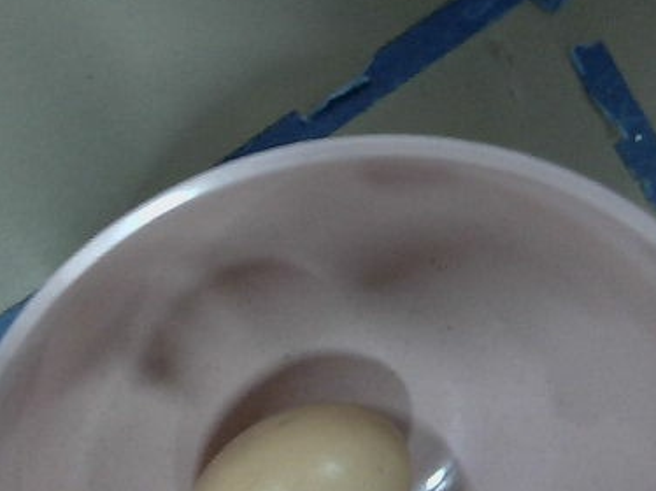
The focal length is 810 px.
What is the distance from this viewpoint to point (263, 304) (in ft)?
0.628

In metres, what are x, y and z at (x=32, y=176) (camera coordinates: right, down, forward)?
(-0.071, -0.017, 0.192)

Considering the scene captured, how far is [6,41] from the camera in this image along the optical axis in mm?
185

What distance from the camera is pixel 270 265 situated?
0.602ft

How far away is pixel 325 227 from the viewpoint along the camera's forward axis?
17.6 centimetres

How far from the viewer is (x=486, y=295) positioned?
186 mm

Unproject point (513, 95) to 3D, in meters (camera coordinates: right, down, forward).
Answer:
(0.044, -0.036, 0.195)

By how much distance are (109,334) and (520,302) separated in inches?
3.57

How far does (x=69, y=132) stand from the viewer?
0.625ft

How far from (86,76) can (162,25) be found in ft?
0.070

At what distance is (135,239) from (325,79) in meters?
0.063

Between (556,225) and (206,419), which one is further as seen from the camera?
(206,419)

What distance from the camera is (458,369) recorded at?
19.8 centimetres

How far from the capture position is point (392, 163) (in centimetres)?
15.5

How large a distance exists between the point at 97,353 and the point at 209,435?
42mm

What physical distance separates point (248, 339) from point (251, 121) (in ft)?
0.171

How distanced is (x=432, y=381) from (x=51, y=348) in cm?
9.2

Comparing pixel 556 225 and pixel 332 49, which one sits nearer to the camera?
pixel 556 225

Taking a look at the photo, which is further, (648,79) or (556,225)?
(648,79)

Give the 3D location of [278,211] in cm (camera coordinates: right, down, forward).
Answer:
(-1.0, -0.7, 16.9)

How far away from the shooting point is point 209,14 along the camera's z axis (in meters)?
0.187
